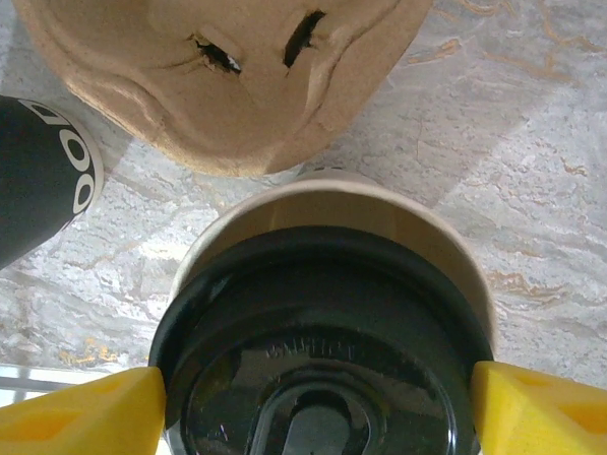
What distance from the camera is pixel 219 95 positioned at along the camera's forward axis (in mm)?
135

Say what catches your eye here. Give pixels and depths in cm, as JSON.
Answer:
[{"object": "takeout coffee", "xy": [322, 315], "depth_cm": 8.0}]

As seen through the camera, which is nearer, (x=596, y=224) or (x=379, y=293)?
(x=379, y=293)

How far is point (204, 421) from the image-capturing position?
0.294ft

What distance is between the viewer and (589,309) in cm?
21.3

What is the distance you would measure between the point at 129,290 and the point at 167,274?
26 millimetres

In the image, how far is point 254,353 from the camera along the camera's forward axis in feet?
0.274

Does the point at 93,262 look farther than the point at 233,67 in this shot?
Yes

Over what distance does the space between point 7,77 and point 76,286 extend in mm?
115

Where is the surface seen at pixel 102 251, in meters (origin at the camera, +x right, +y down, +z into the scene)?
(-0.113, 0.013, 0.224)

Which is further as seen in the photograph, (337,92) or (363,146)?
(363,146)

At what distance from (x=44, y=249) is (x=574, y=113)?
0.287 meters

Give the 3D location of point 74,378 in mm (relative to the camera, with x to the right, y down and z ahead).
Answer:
(-146, 96, 253)

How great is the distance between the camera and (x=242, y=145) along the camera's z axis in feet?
0.386

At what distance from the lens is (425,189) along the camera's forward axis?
0.201 metres

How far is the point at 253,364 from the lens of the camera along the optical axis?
0.276ft

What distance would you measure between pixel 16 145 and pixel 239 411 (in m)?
0.131

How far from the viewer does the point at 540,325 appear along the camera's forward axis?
0.218m
